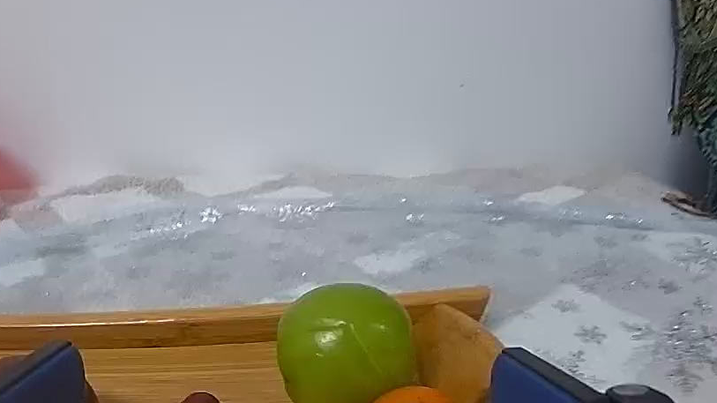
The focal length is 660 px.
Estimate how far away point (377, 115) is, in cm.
65.2
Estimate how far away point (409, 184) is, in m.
0.588
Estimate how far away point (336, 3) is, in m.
0.613
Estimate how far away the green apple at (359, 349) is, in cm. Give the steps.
Actual size ~ 5.4 cm
Endpoints: (278, 359), (413, 343)
Size in pixels = sqrt((413 - 278)**2 + (359 - 343)**2) = 136 px
Depth = focal length * actual size / size in pixels = 660 * 5.4 / 136 = 26.2 cm
